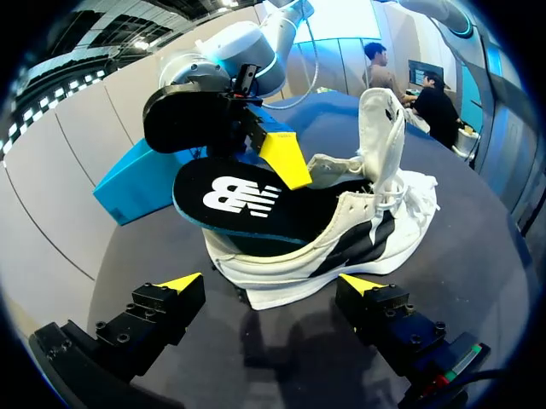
Which has the larger depth value, the surface at x=310, y=102 or the surface at x=327, y=330?
Answer: The surface at x=310, y=102.
The surface at x=344, y=110 nearer to the lens than the surface at x=287, y=89? Answer yes or no.
Answer: Yes.
Which is at a greater distance from the camera, the surface at x=132, y=224 or the surface at x=419, y=274?
Answer: The surface at x=132, y=224.
